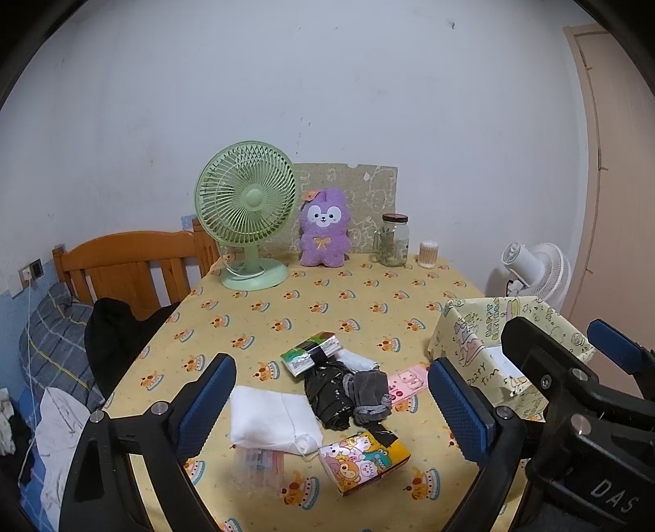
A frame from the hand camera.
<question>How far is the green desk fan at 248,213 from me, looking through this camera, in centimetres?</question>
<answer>45.7 centimetres</answer>
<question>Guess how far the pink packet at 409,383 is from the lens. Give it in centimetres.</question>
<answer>30.0 centimetres</answer>
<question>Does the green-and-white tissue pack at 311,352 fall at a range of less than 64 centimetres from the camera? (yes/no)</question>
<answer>yes</answer>
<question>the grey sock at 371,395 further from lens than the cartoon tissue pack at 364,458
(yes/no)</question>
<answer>yes</answer>
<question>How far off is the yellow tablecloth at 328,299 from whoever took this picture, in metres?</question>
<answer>0.529 metres</answer>
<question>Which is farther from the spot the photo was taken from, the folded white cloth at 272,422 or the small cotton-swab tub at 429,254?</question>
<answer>the small cotton-swab tub</answer>
